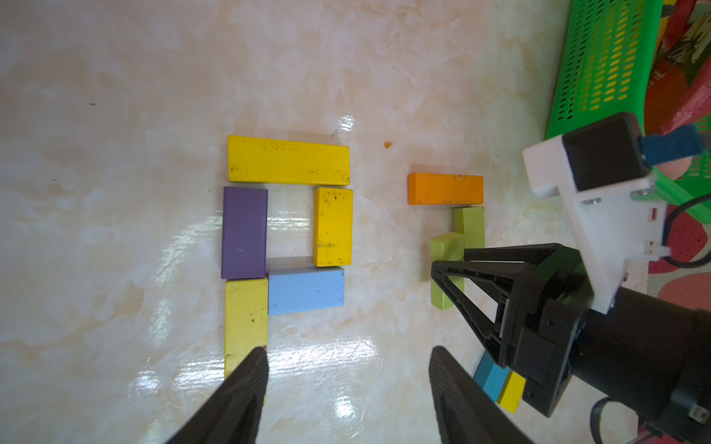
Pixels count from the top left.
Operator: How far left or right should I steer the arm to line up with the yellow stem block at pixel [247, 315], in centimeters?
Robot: 7.5 cm to the left
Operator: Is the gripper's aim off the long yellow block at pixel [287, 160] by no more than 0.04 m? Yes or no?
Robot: No
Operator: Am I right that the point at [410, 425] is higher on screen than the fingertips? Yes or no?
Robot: No
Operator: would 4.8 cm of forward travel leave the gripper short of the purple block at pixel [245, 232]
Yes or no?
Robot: Yes
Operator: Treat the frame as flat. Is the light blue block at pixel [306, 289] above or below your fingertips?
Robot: Above
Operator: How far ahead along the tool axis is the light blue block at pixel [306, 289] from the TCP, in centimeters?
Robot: 8.6 cm
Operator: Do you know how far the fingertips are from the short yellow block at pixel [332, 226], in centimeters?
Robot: 11.4 cm
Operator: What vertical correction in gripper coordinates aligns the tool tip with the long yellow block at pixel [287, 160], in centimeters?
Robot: 4.1 cm up
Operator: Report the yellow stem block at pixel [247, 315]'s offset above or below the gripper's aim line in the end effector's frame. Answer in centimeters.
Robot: 5.0 cm down
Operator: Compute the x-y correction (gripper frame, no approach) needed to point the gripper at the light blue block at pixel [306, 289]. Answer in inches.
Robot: 1.4 in to the left, 1.8 in down
